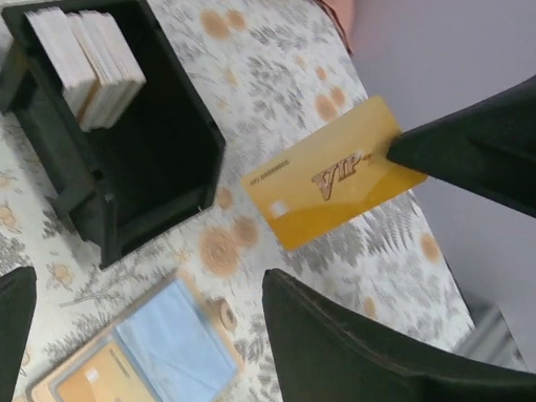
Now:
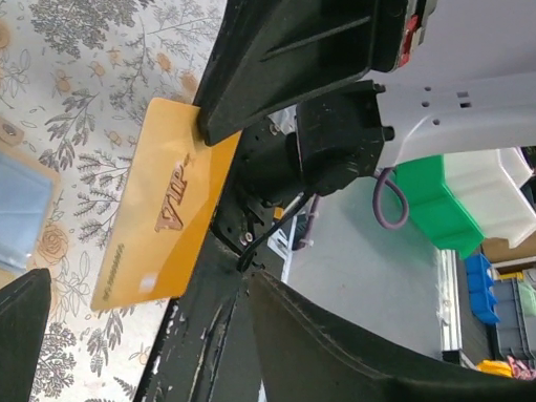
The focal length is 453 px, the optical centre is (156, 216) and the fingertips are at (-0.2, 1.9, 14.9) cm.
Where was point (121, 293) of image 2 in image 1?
out of view
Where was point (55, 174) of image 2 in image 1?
[240, 362]
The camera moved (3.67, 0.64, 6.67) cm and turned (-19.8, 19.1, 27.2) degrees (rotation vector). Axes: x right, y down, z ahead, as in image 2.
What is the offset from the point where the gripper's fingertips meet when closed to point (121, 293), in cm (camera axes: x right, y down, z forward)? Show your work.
In image 1: out of view, so can't triangulate
Depth ≈ 17.5 cm
Right of the camera = (x − centre x) × depth / focal length = (121 − 156) × 17.5 / 453 = -1.4 cm
Down from the camera = (y − centre y) × depth / focal length = (293 − 216) × 17.5 / 453 = 3.0 cm
From the fingertips = (right, down, depth) − fingertips = (-1.4, 3.0, 17.5) − (-0.2, 1.9, 14.9) = (-1.2, 1.1, 2.6) cm
Between the fingers? no
